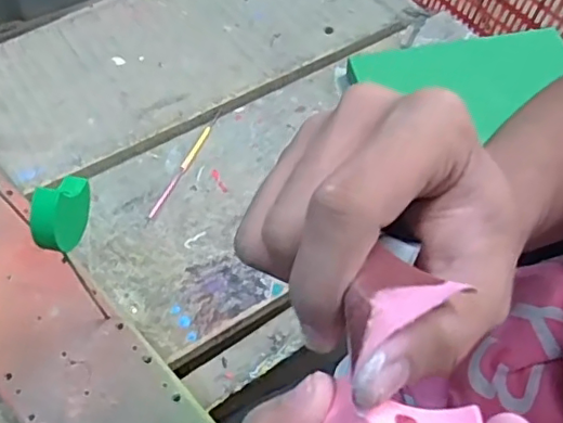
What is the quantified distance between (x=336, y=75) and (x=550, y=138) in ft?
0.988

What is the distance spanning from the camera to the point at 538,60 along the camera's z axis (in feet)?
1.846

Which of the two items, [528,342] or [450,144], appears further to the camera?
[528,342]

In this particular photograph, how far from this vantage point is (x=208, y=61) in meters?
0.582

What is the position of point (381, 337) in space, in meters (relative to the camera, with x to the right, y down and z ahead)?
(0.023, 0.029, 0.138)

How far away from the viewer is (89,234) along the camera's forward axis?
0.480 m

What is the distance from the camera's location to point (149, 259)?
468 millimetres

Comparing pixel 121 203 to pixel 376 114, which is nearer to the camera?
pixel 376 114

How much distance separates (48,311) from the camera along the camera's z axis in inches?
16.60

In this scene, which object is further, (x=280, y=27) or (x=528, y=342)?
(x=280, y=27)

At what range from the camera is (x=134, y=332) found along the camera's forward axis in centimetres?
41.9

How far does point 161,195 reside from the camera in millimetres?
500

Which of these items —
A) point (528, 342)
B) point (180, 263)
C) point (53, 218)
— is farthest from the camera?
point (180, 263)

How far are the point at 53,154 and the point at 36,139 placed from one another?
23 millimetres

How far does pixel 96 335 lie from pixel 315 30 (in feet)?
1.176

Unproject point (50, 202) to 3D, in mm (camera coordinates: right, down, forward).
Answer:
(-111, -4, 304)

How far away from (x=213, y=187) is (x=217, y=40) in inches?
6.86

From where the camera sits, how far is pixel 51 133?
0.528 metres

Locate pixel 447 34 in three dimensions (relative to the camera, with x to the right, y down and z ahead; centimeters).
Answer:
(16.6, -17.5, 61.4)

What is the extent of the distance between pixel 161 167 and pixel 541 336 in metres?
0.317

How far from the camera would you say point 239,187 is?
504mm

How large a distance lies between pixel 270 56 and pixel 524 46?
23.5cm

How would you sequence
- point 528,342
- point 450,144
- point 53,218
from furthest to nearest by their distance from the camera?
point 528,342 → point 53,218 → point 450,144
